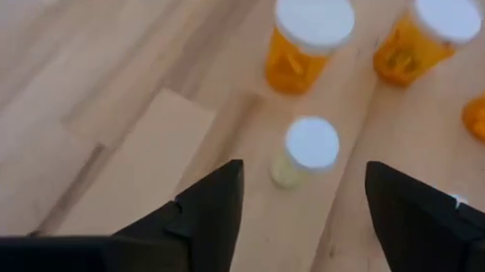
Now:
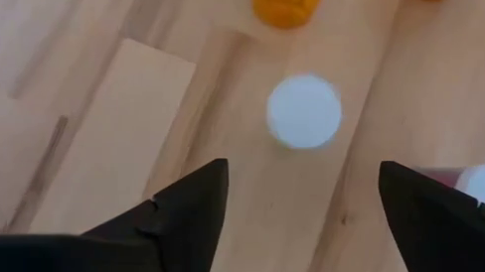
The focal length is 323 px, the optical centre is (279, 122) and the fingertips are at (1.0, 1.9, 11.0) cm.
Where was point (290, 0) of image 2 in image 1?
[296, 74]
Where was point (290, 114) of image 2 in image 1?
[302, 144]
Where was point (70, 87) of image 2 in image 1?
[110, 121]
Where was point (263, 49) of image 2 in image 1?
[271, 109]
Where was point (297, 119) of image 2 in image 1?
[308, 148]
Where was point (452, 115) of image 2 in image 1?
[417, 173]
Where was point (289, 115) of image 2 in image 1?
[302, 145]
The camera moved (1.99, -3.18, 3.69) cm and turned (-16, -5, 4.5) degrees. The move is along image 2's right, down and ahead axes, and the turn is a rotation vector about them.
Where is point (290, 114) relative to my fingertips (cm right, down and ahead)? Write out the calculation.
In image 1: (302, 144)
Lens distortion: small
Corrected for the turn = (302, 144) rotated by (16, 5, -4.5) degrees = (330, 49)
Shift in y = 49 − 114 = -65 px
Pixels from centre = 49 − 122 = -73 px
Depth = (focal length × move down − pixels from centre × move ahead) / shift = (323 × (-3.18) − (-73) × 3.69) / (-65) = (-1027.14 − (-269.37)) / (-65) = -757.77 / (-65) = 11.7 cm
Right of the camera = (x − centre x) × depth / focal length = (290 − 279) × 11.7 / 323 = 0.4 cm
Down from the camera = (y − centre y) × depth / focal length = (114 − 122) × 11.7 / 323 = -0.3 cm
Offset = (right, down, depth) − fingertips = (0.4, -0.3, 11.7) − (1.0, 1.9, 11.0) = (-0.6, -2.2, 0.7) cm
Is that point where the fingertips would close? no
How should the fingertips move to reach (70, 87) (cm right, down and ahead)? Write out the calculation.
In image 1: (110, 121)
Lens distortion: small
Corrected for the turn = (110, 121) rotated by (16, 5, -4.5) degrees = (136, 43)
Shift in x = 136 − 70 = 66 px
Pixels from centre = 136 − 279 = -143 px
Depth = (focal length × move right − pixels from centre × move ahead) / shift = (323 × 1.99 − (-143) × 3.69) / 66 = (642.77 − (-527.67)) / 66 = 1170.44 / 66 = 17.7 cm
Right of the camera = (x − centre x) × depth / focal length = (70 − 279) × 17.7 / 323 = -11.5 cm
Down from the camera = (y − centre y) × depth / focal length = (87 − 122) × 17.7 / 323 = -1.9 cm
Offset = (right, down, depth) − fingertips = (-11.5, -1.9, 17.7) − (1.0, 1.9, 11.0) = (-12.5, -3.8, 6.7) cm
Is that point where the fingertips would close? no
